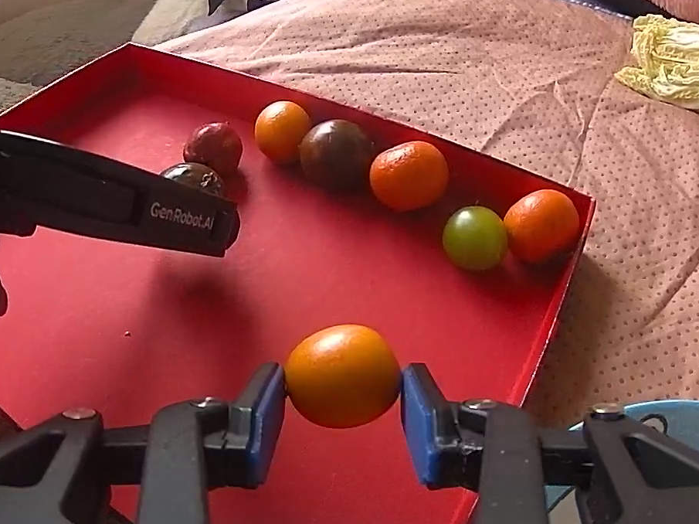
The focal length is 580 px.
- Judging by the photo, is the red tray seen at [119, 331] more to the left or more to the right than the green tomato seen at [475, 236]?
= left
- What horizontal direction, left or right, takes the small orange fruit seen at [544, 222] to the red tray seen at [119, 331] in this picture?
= left
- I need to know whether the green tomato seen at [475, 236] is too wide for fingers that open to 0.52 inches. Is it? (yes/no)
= yes
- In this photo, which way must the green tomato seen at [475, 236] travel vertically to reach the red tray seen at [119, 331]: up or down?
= down
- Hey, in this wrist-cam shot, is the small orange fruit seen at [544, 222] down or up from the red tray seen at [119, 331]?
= up
